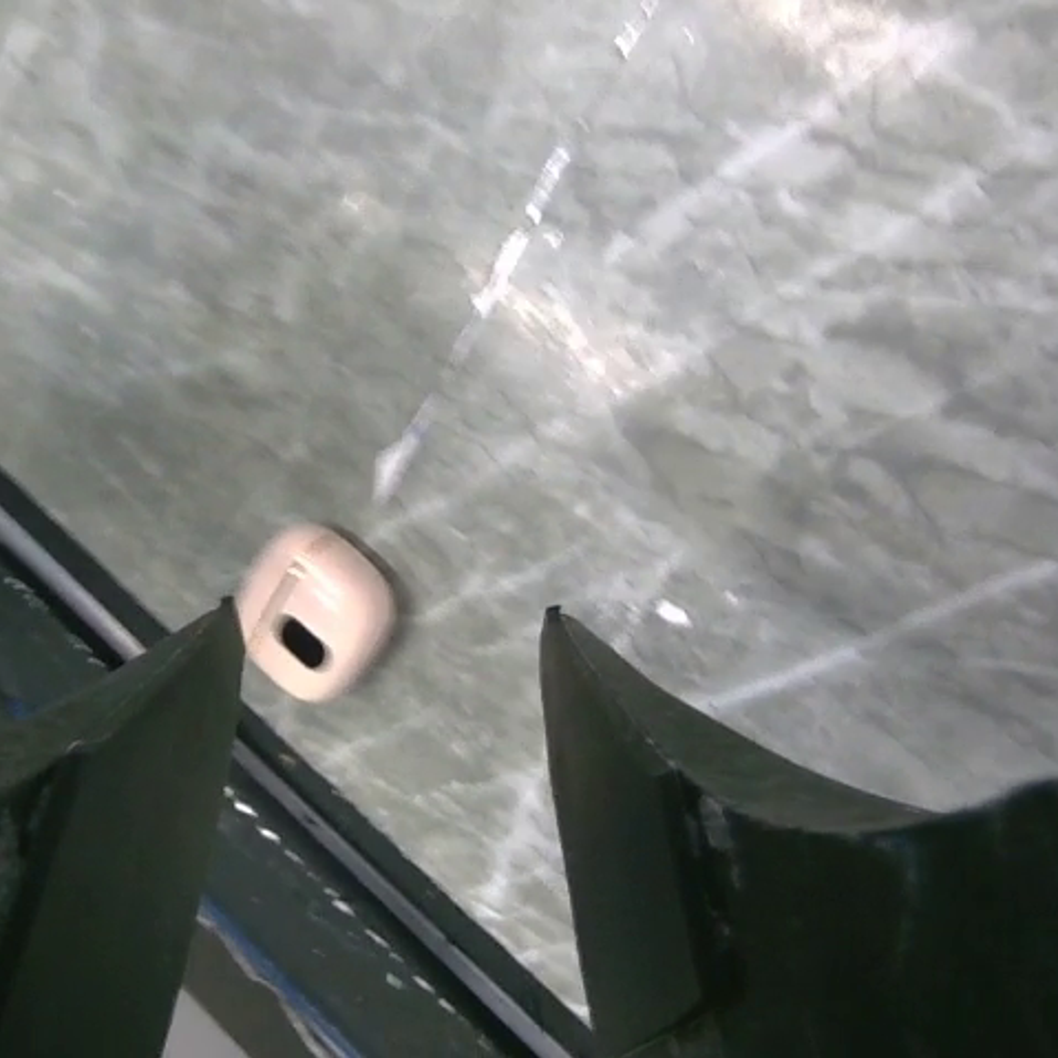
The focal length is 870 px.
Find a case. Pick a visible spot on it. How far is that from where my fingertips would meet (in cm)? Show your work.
Where the fingertips would meet: pixel (386, 633), depth ≈ 14.9 cm
Case: pixel (339, 590), depth ≈ 24.9 cm
Ahead = object depth - fingertip depth = 24.9 - 14.9 = 10.0 cm
Right of the fingertips ≈ -1.7 cm
Down from the fingertips ≈ 0.0 cm
Straight-line distance = √(ahead² + right² + down²) = √(10.0² + (-1.7)² + 0.0²) = 10.1 cm
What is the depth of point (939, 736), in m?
0.195
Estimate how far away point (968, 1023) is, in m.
0.039
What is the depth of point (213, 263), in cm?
26.3
